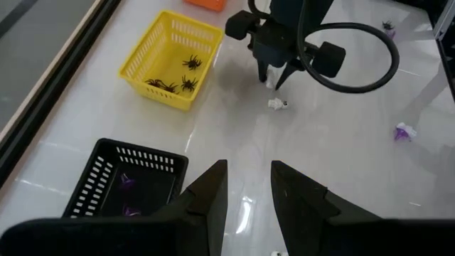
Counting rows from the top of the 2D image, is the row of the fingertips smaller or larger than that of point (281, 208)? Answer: The row number is smaller for the fingertips.
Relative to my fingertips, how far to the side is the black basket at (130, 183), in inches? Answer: Close to 5.6 in to the left.
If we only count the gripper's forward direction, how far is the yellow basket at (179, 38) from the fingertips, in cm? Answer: Estimated 34.3 cm.
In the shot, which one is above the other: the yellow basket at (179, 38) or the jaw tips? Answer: In the shot, the yellow basket at (179, 38) is above the jaw tips.
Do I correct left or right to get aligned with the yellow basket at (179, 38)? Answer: Left for the yellow basket at (179, 38).
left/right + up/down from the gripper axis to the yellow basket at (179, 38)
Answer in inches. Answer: To center the yellow basket at (179, 38) on the tool axis, the gripper moves 3.9 in to the left and 2.8 in up.
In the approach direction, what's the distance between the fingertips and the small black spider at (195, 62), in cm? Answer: About 32.6 cm.
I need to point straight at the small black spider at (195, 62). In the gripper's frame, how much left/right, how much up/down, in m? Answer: Shift 0.072 m to the left and 0.029 m up.
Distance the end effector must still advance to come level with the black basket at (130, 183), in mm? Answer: 167 mm.
